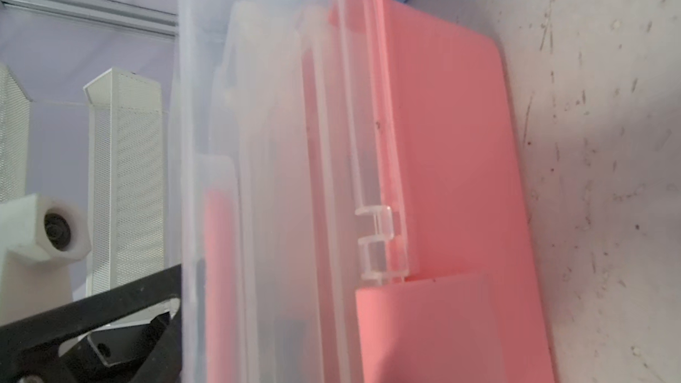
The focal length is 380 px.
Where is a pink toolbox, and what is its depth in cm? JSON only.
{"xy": [360, 272], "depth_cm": 11.3}
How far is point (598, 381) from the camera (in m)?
0.135
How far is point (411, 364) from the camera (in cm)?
9.2
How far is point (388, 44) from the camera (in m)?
0.119
